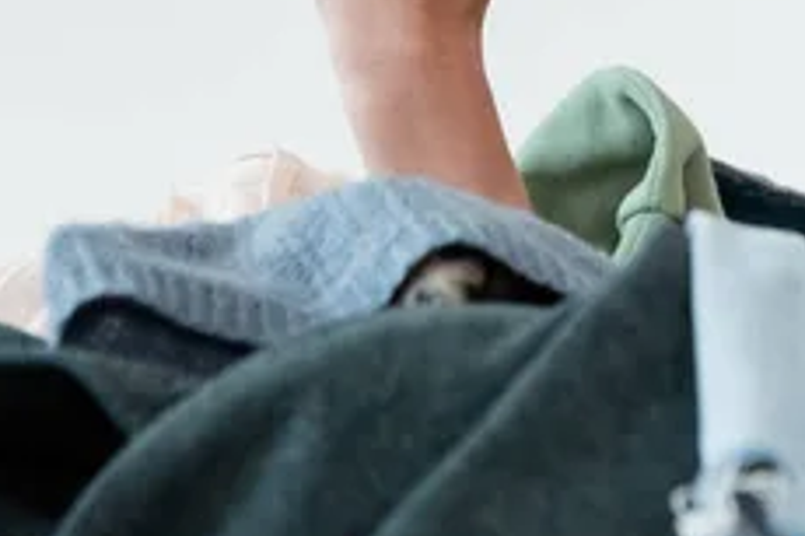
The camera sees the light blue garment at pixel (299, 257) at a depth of 1.41 m.
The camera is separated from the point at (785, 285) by 1.27 m.
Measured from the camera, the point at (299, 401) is 1.26 m away.
